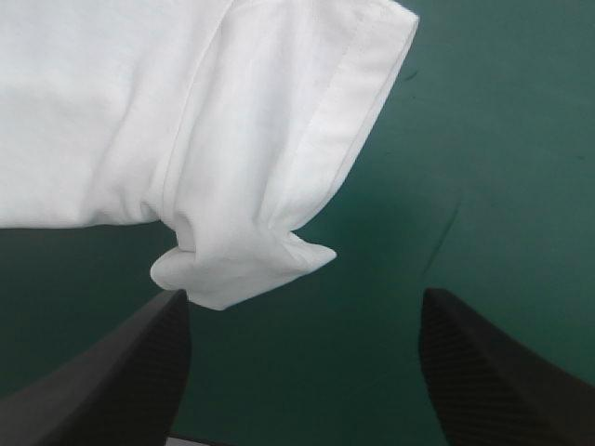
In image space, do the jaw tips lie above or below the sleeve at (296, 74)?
below
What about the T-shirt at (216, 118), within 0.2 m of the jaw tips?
yep
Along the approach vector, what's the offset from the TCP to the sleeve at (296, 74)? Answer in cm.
approx. 12.5 cm
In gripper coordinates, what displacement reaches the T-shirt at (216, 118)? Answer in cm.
left 3.9 cm / up 3.4 cm / forward 10.9 cm
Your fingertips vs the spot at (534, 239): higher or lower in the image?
lower
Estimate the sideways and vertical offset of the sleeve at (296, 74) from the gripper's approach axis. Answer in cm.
left 0.2 cm / up 5.2 cm
